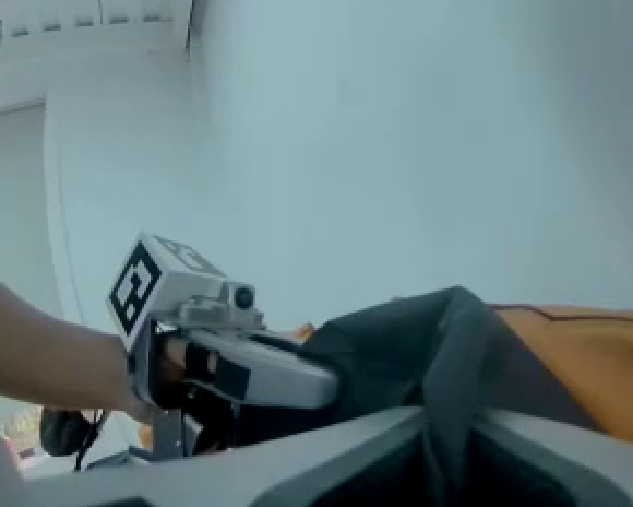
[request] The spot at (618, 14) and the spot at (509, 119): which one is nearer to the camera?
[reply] the spot at (618, 14)
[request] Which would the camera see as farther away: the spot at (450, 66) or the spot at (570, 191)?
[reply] the spot at (450, 66)
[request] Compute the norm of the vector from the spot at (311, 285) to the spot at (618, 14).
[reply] 875 millimetres
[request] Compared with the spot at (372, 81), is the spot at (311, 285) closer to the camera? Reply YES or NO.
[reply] NO
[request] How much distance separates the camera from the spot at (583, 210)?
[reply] 257 millimetres
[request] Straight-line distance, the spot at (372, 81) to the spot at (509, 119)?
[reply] 301 millimetres
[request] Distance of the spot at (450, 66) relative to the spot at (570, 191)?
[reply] 237 millimetres
